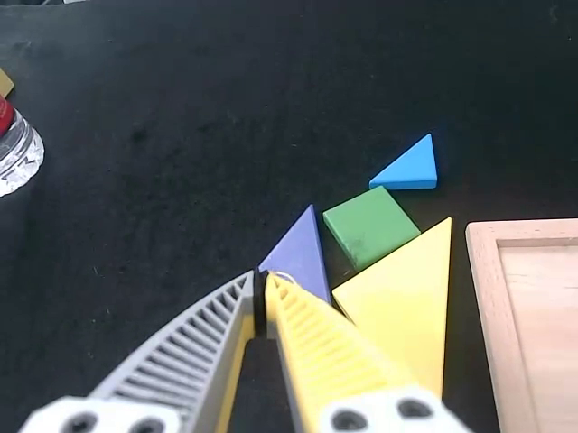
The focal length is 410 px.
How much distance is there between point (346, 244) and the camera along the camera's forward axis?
195mm

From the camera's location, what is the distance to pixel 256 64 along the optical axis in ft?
0.972

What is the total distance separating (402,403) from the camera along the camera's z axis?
0.247ft

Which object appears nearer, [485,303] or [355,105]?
[485,303]

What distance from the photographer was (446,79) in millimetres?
253

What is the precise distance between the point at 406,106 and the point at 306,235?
0.353 ft

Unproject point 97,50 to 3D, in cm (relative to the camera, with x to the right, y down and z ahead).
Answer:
(-15.2, -13.5, 34.5)

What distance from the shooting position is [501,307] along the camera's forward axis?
6.74 inches

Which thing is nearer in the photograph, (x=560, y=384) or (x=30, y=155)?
(x=560, y=384)

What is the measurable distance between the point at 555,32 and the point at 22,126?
1.143 feet

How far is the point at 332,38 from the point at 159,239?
188mm

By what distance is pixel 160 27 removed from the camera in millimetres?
346

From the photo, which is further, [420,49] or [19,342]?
[420,49]

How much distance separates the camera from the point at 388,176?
0.703 feet

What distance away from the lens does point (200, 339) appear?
0.097 m

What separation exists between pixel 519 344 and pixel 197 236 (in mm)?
158

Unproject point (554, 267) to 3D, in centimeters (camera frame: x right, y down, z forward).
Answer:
(12.0, 2.4, 17.9)

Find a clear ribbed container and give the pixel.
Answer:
(13, 153)
